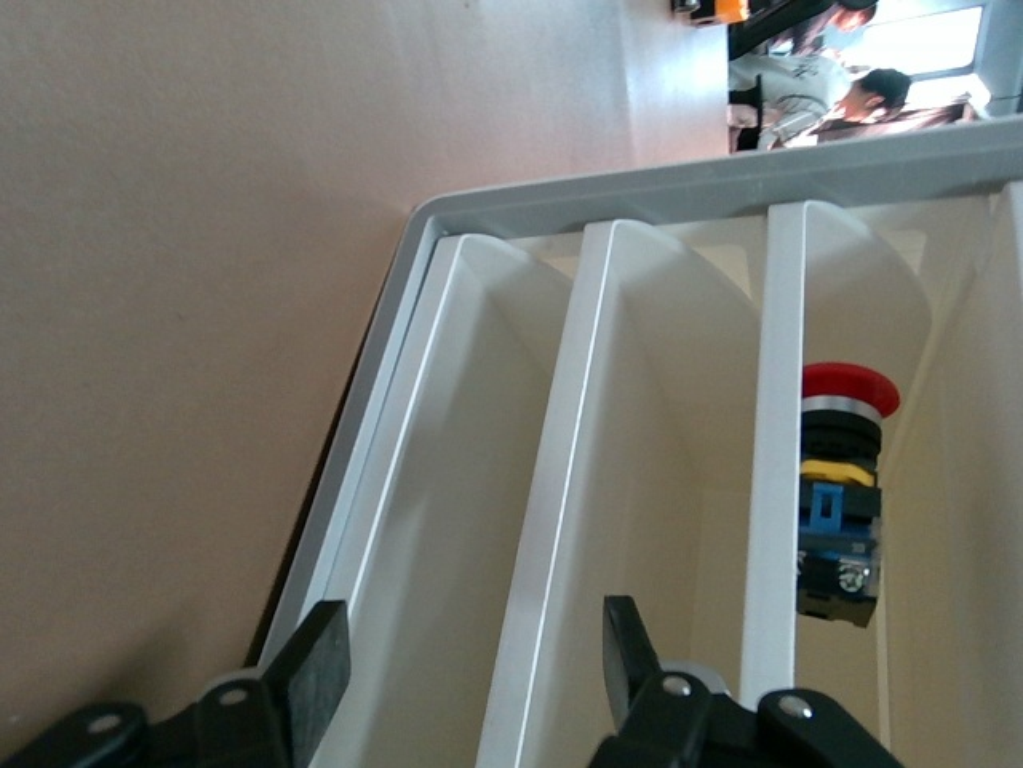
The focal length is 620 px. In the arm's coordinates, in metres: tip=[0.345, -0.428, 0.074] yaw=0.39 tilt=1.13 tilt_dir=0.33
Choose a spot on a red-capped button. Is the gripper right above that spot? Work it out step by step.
Red-capped button: pixel (847, 380)
Spot straight below the gripper: (254, 573)
Error right in the picture ≈ 0.089 m
Error up in the picture ≈ 0.058 m
Picture right, in the arm's axes = (cos(yaw), sin(yaw)) = (cos(0.39), sin(0.39)) = (0.925, 0.380)
Picture up, in the arm's axes = (-sin(yaw), cos(yaw)) = (-0.380, 0.925)
Move = error right × picture right + error up × picture up = 0.089 × (0.925, 0.380) + 0.058 × (-0.380, 0.925) = (0.060, 0.087) m
Goal = tip + move = (0.345, -0.428) + (0.060, 0.087) = (0.405, -0.341) m
Length of the move = √(0.060² + 0.087²) = 0.106 m
Lined up (within 0.02 m)? 0.106 ≥ 0.02, so no
